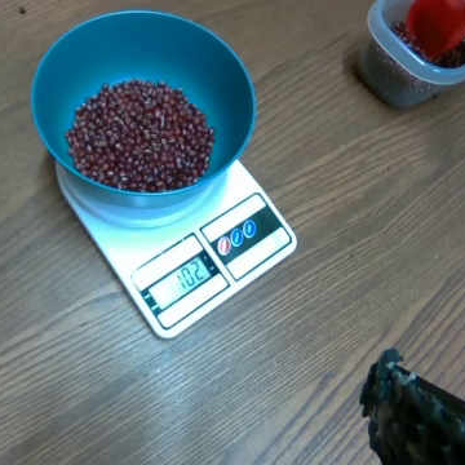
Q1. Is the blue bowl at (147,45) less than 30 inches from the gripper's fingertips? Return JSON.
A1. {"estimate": true}

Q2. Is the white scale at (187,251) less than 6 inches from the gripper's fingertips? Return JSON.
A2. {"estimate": false}

